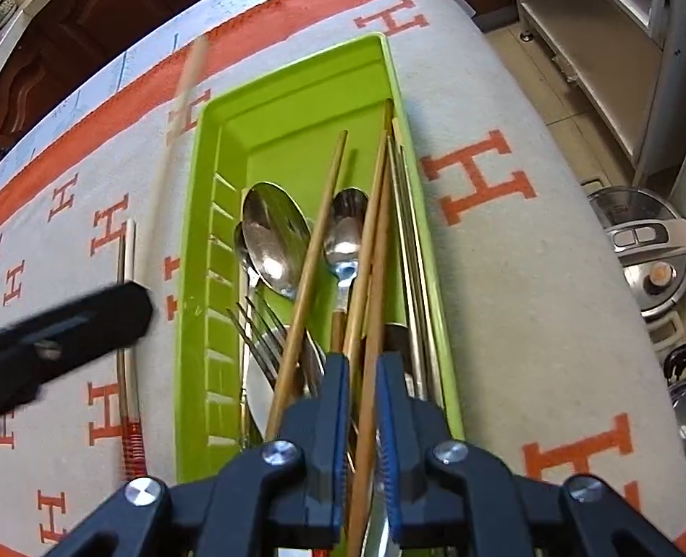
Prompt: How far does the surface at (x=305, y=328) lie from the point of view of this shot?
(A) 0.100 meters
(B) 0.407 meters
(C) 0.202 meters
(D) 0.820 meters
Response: (C)

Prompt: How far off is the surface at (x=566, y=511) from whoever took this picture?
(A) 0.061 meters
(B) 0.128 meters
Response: (A)

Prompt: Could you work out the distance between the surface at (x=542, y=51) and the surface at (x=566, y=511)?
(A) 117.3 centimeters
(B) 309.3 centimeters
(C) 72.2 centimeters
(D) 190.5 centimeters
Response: (A)

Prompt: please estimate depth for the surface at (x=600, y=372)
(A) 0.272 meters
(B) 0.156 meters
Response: (B)

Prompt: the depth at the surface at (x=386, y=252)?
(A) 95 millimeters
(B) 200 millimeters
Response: (B)

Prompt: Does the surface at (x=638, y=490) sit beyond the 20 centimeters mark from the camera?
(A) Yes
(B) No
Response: (B)

